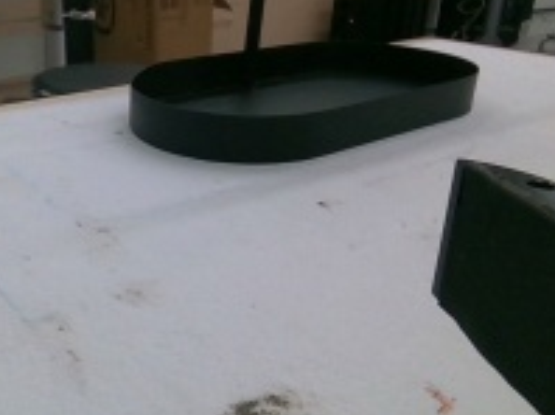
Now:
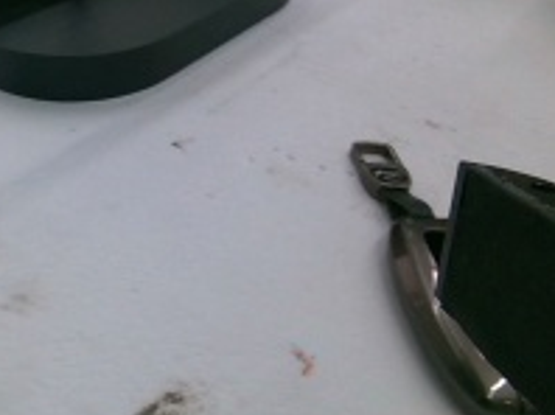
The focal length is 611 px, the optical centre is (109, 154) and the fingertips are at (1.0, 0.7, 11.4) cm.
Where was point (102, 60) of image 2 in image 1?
[255, 123]
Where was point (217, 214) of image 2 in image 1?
[357, 261]
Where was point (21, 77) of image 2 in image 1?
[175, 134]
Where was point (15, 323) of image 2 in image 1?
[125, 310]
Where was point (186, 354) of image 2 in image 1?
[299, 367]
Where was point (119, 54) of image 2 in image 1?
[273, 119]
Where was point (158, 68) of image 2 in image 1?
[313, 144]
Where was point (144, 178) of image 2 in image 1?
[283, 224]
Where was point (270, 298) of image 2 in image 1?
[407, 339]
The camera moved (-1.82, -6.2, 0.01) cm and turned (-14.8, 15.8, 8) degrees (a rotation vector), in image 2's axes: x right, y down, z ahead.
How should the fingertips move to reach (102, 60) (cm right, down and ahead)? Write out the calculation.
Same point in image 1: (255, 123)
Lens distortion: small
Without the rotation = (255, 123) rotated by (14.8, -15.8, -8) degrees = (69, -48)
Disparity in y = -48 - 60 = -108 px
Pixels from centre = -48 - 154 = -202 px
Depth = (focal length · move down - pixels from centre · move ahead) / disparity = (611 · (-6.2) - (-202) · 0.01) / (-108) = (-3788.2 - (-2.02)) / (-108) = -3786.18 / (-108) = 35.1 cm
Right of the camera = (x - centre x) · depth / focal length = (102 - 109) · 35.1 / 611 = -0.4 cm
Down from the camera = (y - centre y) · depth / focal length = (60 - 154) · 35.1 / 611 = -5.4 cm
Offset = (right, down, depth) - fingertips = (-0.4, -5.4, 35.1) - (1.0, 0.7, 11.4) = (-1.4, -6.1, 23.7) cm
Between the fingers? no
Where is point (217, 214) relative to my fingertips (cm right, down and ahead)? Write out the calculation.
Same point in image 1: (357, 261)
Lens distortion: small
Without the rotation = (357, 261) rotated by (14.8, -15.8, -8) degrees = (176, 78)
Disparity in y = 78 - 214 = -136 px
Pixels from centre = 78 - 154 = -76 px
Depth = (focal length · move down - pixels from centre · move ahead) / disparity = (611 · (-6.2) - (-76) · 0.01) / (-136) = (-3788.2 - (-0.76)) / (-136) = -3787.44 / (-136) = 27.8 cm
Right of the camera = (x - centre x) · depth / focal length = (217 - 109) · 27.8 / 611 = 4.9 cm
Down from the camera = (y - centre y) · depth / focal length = (214 - 154) · 27.8 / 611 = 2.7 cm
Offset = (right, down, depth) - fingertips = (4.9, 2.7, 27.8) - (1.0, 0.7, 11.4) = (3.9, 2.0, 16.4) cm
Between the fingers? no
